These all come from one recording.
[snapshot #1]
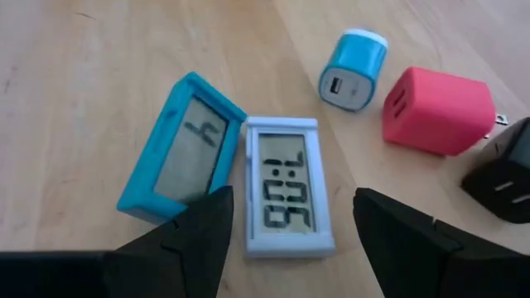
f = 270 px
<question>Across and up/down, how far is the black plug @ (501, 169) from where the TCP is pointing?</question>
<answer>right by 9.5 cm / up by 0.6 cm</answer>
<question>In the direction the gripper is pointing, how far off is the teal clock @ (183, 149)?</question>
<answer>roughly 0.7 cm</answer>
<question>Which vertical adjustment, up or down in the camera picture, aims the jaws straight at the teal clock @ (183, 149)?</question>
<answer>up</answer>
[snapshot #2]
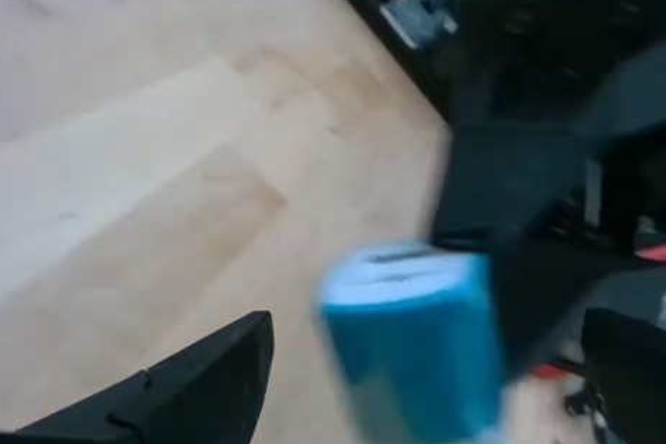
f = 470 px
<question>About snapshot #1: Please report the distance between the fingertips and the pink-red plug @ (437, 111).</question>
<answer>roughly 7.9 cm</answer>
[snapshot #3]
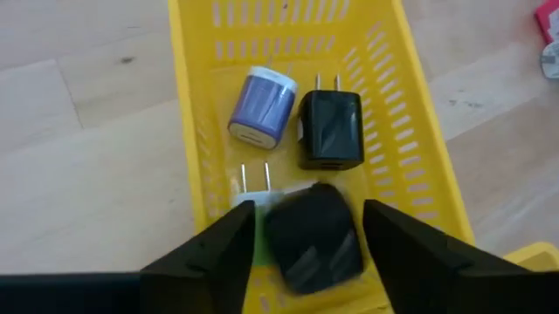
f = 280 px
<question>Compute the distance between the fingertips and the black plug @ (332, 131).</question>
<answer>roughly 5.5 cm</answer>
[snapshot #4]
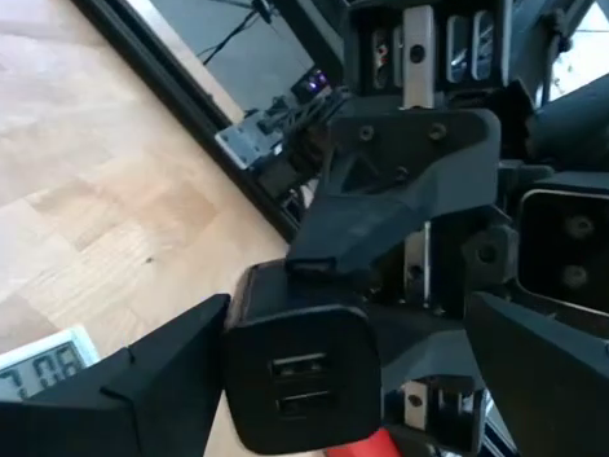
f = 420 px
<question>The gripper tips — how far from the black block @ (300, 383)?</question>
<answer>roughly 2.8 cm</answer>
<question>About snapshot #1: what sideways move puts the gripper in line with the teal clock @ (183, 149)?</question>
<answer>left by 4.5 cm</answer>
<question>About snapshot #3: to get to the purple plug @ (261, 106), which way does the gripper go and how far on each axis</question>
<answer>left by 2.1 cm / up by 3.1 cm / forward by 5.3 cm</answer>
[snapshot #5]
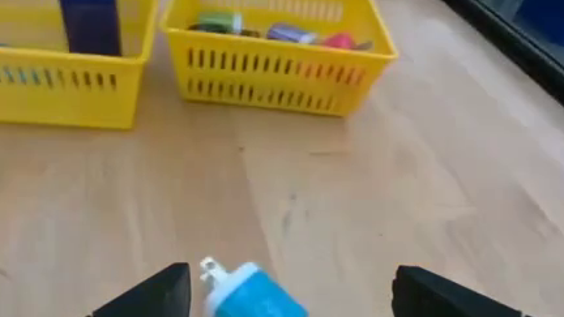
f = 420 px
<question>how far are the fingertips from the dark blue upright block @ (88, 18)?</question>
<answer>roughly 23.0 cm</answer>
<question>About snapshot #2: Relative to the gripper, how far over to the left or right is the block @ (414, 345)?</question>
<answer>left by 0.5 cm</answer>
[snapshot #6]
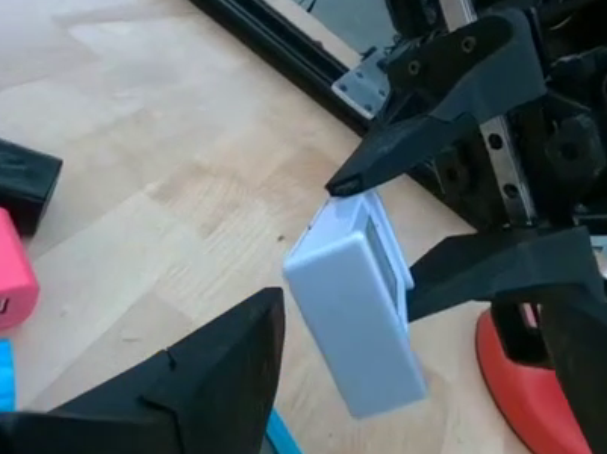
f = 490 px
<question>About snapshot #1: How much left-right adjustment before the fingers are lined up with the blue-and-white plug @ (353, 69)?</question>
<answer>right by 3.3 cm</answer>
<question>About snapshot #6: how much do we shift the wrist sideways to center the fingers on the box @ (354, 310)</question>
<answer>left by 1.2 cm</answer>
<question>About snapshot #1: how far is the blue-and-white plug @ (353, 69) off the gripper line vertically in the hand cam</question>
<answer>up by 4.6 cm</answer>
